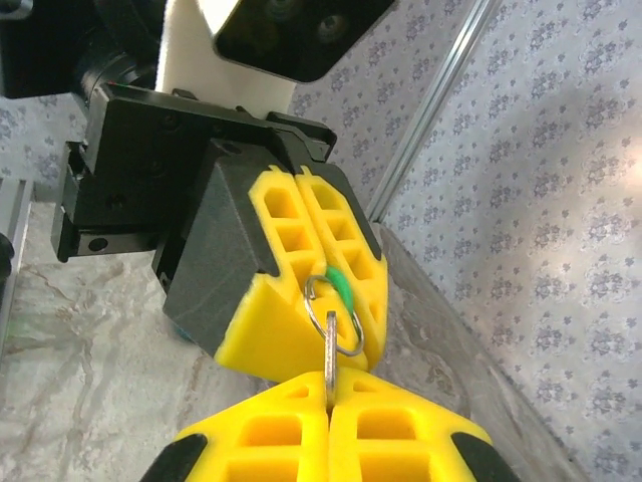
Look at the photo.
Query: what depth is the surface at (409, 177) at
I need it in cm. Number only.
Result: 94.5
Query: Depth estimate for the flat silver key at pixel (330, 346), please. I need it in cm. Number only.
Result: 7.9
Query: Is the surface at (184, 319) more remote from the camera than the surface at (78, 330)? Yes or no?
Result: No.
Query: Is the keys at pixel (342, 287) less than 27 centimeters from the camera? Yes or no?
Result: Yes.
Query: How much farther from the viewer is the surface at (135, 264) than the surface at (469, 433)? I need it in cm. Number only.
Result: 52.6
